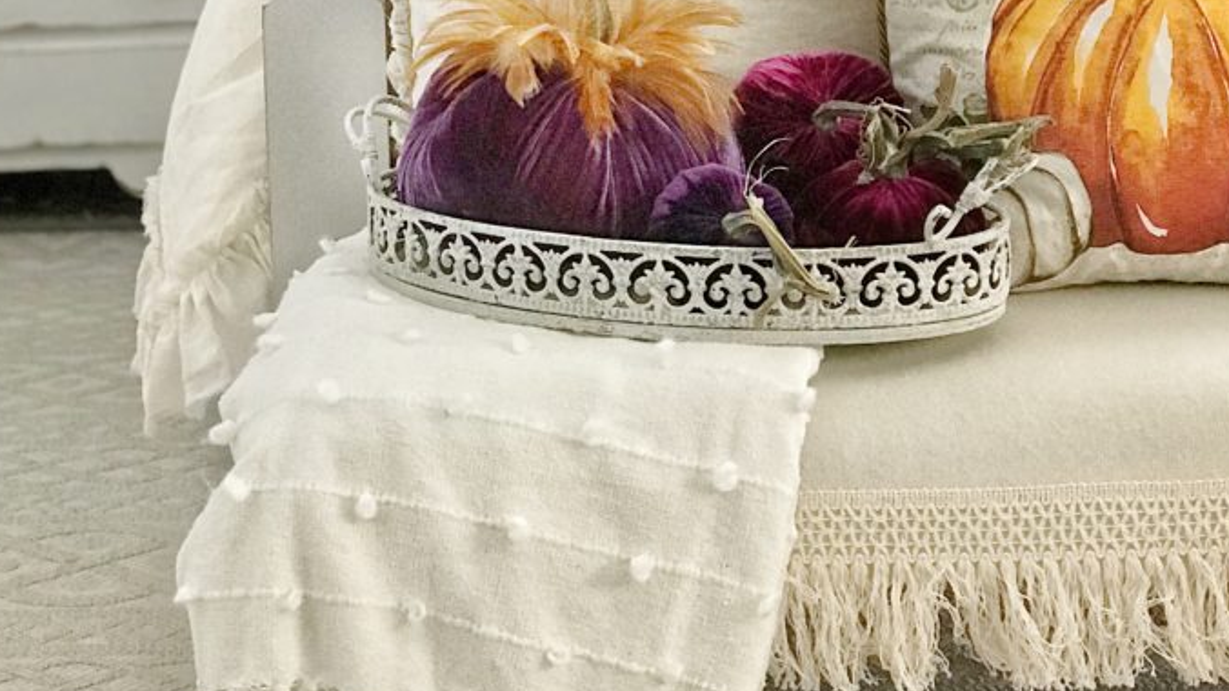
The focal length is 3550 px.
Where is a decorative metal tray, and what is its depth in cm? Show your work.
Pixel: (673, 273)
Endpoints: (371, 240), (1002, 308)
Size in pixels = √((1002 − 371)² + (308 − 240)²) = 635 px
Real size ≈ 38.4 cm
Distance = focal length × real size ÷ size in pixels = 3550 × 38.4 ÷ 635 = 214.7 cm
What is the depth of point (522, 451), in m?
2.063
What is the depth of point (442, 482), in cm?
205.8
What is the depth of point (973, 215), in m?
2.197
